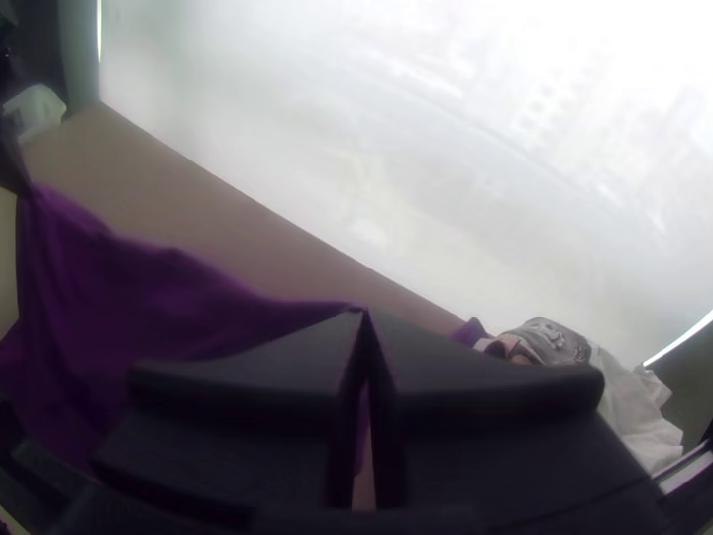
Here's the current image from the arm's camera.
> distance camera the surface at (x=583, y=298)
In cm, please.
67.3
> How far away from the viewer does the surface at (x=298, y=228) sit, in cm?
55.8
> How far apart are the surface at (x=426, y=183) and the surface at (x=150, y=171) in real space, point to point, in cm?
54.6
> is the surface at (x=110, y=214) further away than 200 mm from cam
Yes
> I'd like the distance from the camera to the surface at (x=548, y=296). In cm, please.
70.7
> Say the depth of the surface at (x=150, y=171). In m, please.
0.537
